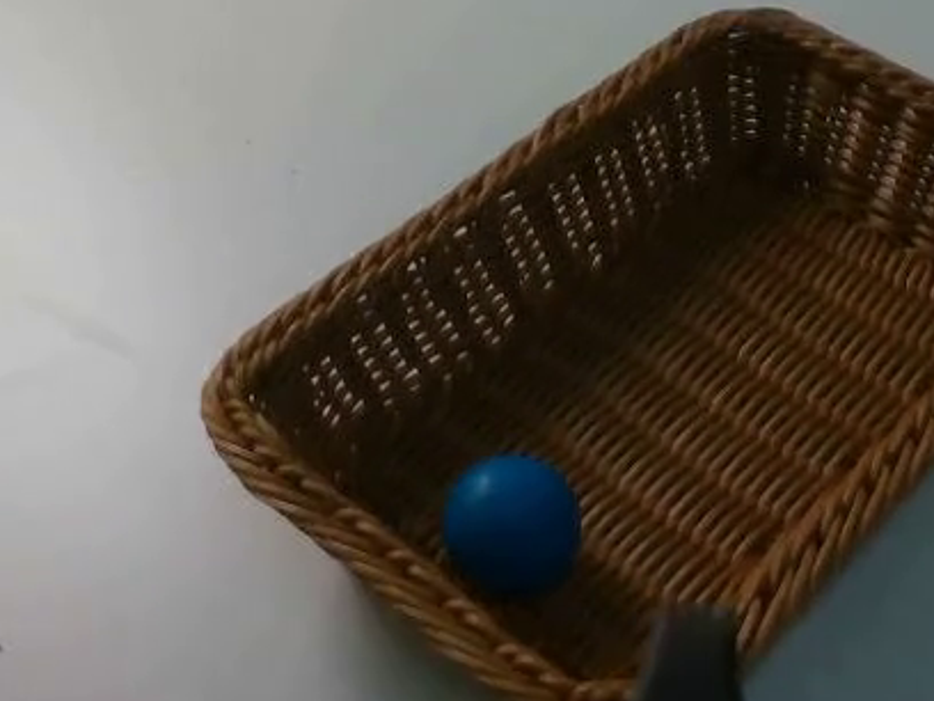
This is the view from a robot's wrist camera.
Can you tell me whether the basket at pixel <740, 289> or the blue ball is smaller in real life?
blue ball
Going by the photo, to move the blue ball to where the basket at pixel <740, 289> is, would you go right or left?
right
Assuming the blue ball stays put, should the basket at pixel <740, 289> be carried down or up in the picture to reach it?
down
